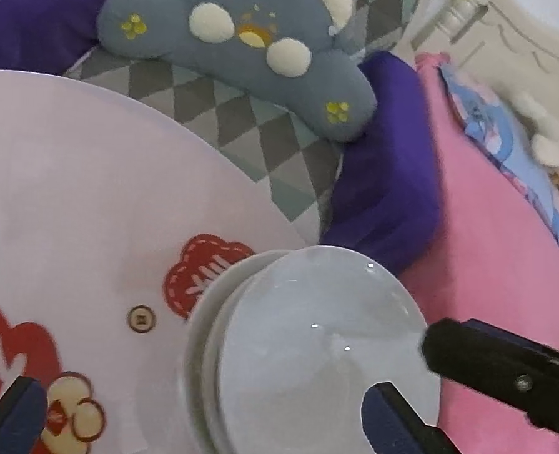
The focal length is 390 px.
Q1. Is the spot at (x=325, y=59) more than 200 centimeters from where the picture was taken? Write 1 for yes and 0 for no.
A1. 0

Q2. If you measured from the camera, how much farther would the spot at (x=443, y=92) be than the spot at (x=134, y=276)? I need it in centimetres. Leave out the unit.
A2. 101.7

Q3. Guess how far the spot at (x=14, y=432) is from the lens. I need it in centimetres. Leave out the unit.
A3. 6.9

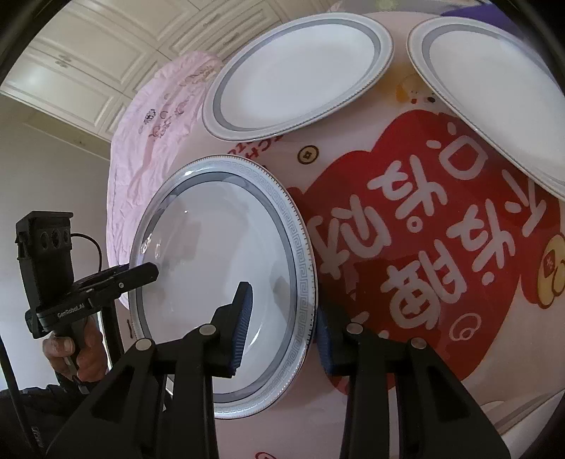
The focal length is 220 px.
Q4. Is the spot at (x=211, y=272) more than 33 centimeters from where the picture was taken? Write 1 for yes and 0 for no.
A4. 0

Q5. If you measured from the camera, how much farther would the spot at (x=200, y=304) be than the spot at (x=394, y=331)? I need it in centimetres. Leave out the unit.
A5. 5.7

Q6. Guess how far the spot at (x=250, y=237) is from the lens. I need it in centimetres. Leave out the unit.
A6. 13.7

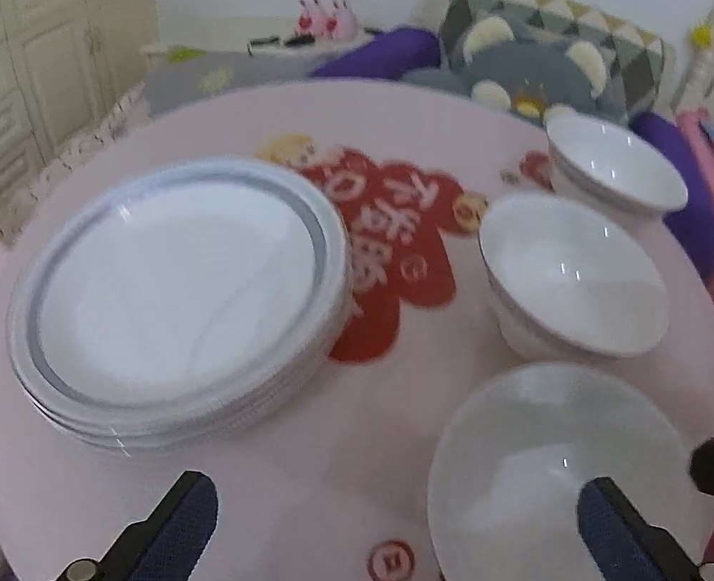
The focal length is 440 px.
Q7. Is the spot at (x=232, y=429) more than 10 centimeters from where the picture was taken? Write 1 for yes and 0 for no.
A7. 1

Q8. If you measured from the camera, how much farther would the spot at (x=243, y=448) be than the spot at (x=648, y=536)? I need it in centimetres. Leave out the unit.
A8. 17.3

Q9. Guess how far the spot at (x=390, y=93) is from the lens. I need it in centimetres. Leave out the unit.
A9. 54.7

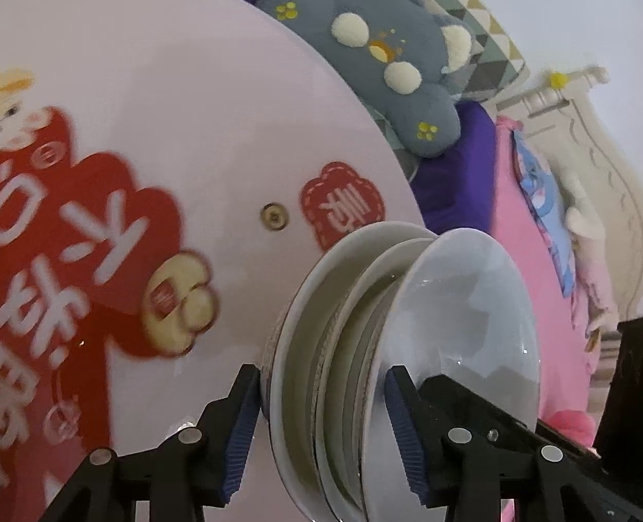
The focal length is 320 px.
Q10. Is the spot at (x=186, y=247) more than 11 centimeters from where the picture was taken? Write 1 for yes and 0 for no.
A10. 1

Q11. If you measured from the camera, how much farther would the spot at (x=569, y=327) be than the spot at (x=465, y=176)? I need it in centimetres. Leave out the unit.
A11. 50.4

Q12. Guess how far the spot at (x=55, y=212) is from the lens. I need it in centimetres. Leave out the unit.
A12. 11.9

